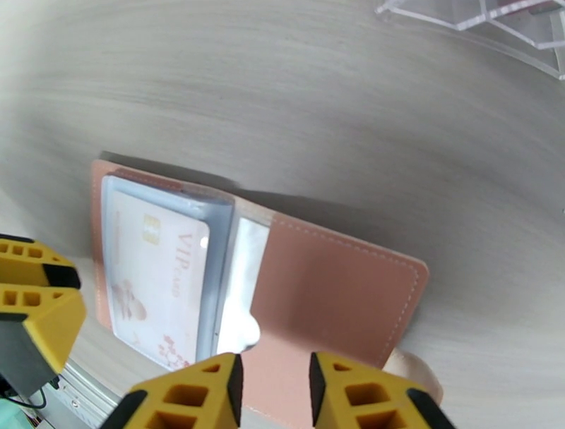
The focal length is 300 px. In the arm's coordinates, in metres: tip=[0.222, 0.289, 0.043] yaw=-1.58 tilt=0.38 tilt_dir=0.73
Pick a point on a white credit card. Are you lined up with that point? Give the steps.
White credit card: at (157, 249)
Where the gripper would land: (301, 332)
Offset right in the image ≈ -0.061 m
Offset up in the image ≈ 0.029 m
Image right, in the arm's axes = (cos(yaw), sin(yaw)) = (cos(-1.58), sin(-1.58)) = (-0.009, -1.000)
Image up, in the arm's axes = (-sin(yaw), cos(yaw)) = (1.000, -0.009)
Move = offset right × image right + offset up × image up = -0.061 × (-0.009, -1.000) + 0.029 × (1.000, -0.009) = (0.030, 0.061) m
Goal = tip + move = (0.222, 0.289) + (0.030, 0.061) = (0.252, 0.350) m
Length of the move = √(0.030² + 0.061²) = 0.068 m
Lined up (within 0.02 m)? 0.068 ≥ 0.02, so no
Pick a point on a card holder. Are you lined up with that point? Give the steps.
Card holder: at (330, 291)
Where the gripper would land: (301, 332)
Offset right in the image ≈ 0.010 m
Offset up in the image ≈ 0.019 m
Image right, in the arm's axes = (cos(yaw), sin(yaw)) = (cos(-1.58), sin(-1.58)) = (-0.009, -1.000)
Image up, in the arm's axes = (-sin(yaw), cos(yaw)) = (1.000, -0.009)
Move = offset right × image right + offset up × image up = 0.010 × (-0.009, -1.000) + 0.019 × (1.000, -0.009) = (0.019, -0.010) m
Goal = tip + move = (0.222, 0.289) + (0.019, -0.010) = (0.241, 0.279) m
Length of the move = √(0.019² + (-0.010)²) = 0.021 m
Lined up (within 0.02 m)? 0.021 ≥ 0.02, so no
